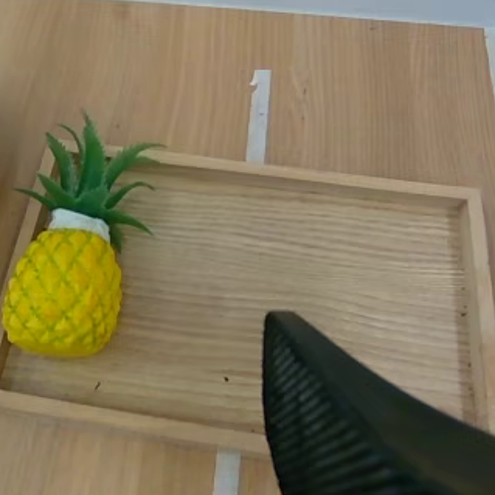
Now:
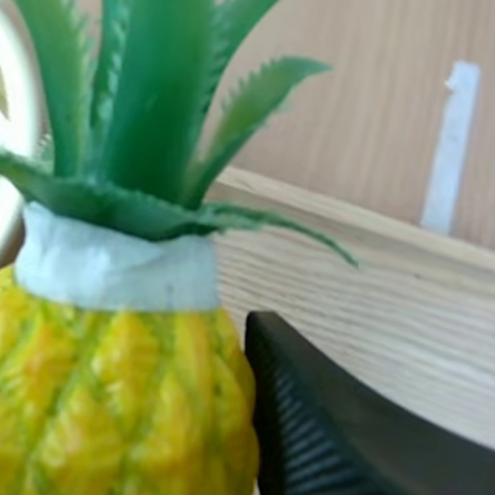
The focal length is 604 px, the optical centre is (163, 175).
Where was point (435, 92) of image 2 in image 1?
[244, 89]
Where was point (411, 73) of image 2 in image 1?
[227, 80]
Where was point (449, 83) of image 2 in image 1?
[252, 83]
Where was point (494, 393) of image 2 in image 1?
[301, 256]
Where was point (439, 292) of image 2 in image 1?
[257, 202]
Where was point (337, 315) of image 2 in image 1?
[193, 227]
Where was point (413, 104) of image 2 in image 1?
[230, 98]
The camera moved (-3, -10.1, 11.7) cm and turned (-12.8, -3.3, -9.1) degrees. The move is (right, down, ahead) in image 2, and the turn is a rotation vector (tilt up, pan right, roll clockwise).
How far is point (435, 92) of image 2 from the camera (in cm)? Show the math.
Same point in image 1: (244, 89)
Lens distortion: small
Without the rotation = (244, 89) rotated by (12.8, 3.3, 9.1) degrees = (310, -39)
Disparity in y = -39 - 92 = -131 px
Pixels from centre = -39 - 175 = -214 px
Depth = (focal length * move down - pixels from centre * move ahead) / disparity = (604 * (-10.1) - (-214) * 11.7) / (-131) = (-6100.4 - (-2503.8)) / (-131) = -3596.6 / (-131) = 27.5 cm
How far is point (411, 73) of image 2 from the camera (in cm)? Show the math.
Same point in image 1: (227, 80)
Lens distortion: small
Without the rotation = (227, 80) rotated by (12.8, 3.3, 9.1) degrees = (294, -51)
Disparity in y = -51 - 73 = -124 px
Pixels from centre = -51 - 175 = -226 px
Depth = (focal length * move down - pixels from centre * move ahead) / disparity = (604 * (-10.1) - (-226) * 11.7) / (-124) = (-6100.4 - (-2644.2)) / (-124) = -3456.2 / (-124) = 27.9 cm
